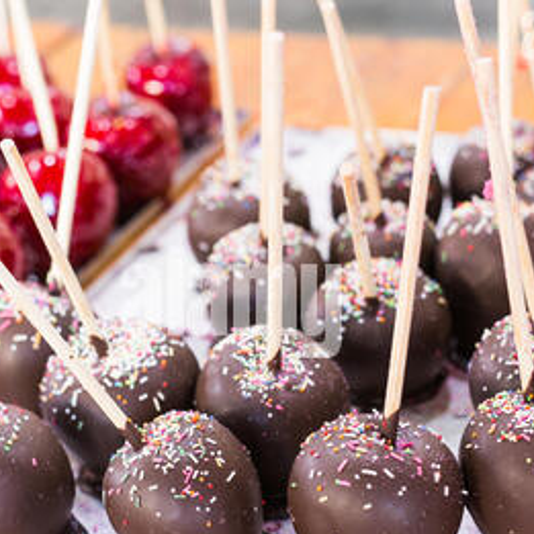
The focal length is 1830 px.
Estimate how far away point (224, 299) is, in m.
0.90
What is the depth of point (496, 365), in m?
0.81
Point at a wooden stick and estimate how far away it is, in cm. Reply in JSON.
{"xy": [273, 193], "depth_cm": 77.0}
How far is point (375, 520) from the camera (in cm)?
73.1
